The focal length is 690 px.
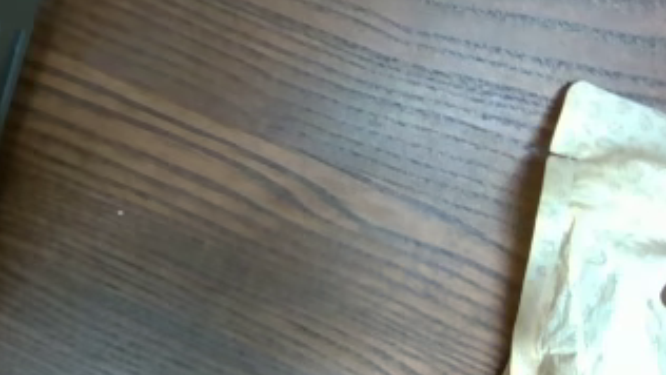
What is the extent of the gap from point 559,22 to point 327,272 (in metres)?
0.11

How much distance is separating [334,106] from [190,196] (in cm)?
5.8

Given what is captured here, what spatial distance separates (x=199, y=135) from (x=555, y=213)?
118 mm

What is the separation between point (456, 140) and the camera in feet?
0.79

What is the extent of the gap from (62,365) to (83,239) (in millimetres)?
49

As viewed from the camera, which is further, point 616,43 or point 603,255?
point 616,43

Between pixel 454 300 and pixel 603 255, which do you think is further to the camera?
pixel 454 300

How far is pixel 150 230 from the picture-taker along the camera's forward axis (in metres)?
0.23

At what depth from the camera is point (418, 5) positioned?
0.23 metres

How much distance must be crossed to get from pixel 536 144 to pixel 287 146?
0.08 meters

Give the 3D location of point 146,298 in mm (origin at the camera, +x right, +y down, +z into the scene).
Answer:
(-67, 40, 237)

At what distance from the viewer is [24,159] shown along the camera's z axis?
0.23 metres

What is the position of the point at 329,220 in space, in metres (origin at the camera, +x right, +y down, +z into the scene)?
(-0.002, 0.012, 0.240)

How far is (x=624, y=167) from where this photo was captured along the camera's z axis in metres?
0.23

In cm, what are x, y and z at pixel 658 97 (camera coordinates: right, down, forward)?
(10.6, -2.9, 24.4)

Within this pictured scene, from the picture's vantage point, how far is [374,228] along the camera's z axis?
0.24 m

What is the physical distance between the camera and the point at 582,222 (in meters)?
0.22

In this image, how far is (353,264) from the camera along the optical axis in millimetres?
242

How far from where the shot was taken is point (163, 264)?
0.776ft
